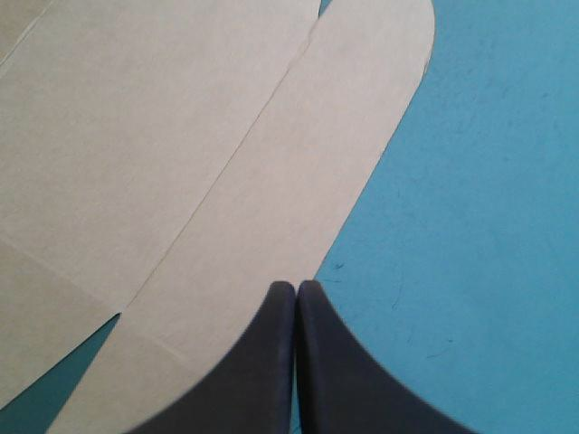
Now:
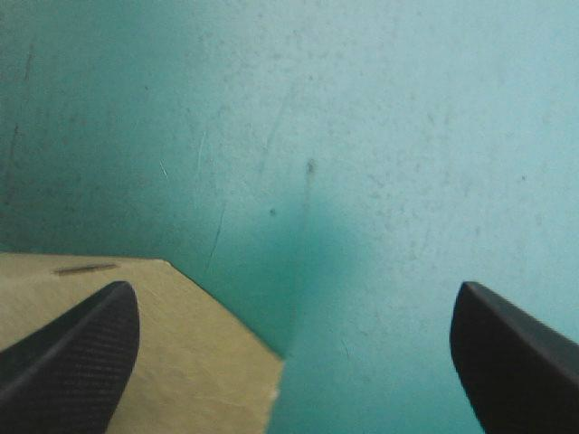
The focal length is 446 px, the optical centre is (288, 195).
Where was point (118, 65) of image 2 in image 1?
out of view
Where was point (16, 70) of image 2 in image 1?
out of view
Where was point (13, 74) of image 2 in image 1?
out of view
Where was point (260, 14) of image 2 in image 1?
out of view
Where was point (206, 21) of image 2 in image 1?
out of view
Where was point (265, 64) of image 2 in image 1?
out of view
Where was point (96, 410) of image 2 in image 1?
on the gripper
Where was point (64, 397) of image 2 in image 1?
on the gripper
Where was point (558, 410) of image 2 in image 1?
on the gripper
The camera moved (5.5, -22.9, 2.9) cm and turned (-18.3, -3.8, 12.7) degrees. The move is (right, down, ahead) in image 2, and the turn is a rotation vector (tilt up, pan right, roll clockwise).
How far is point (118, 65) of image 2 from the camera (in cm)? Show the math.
Same point in image 1: out of view, so can't triangulate
Depth ≈ 29.1 cm
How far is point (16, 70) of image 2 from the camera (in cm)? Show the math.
Same point in image 1: out of view, so can't triangulate
Depth ≈ 29.1 cm
